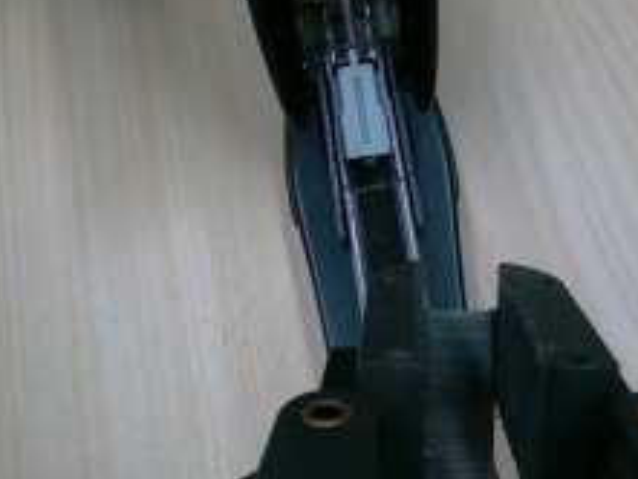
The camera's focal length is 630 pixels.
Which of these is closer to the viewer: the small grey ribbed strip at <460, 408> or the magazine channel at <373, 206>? small grey ribbed strip
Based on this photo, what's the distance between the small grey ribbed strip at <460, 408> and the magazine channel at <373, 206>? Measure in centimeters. 8.1
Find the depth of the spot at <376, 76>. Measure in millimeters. 177
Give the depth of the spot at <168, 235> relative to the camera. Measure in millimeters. 214
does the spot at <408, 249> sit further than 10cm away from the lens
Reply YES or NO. YES
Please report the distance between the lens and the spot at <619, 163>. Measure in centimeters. 19.9
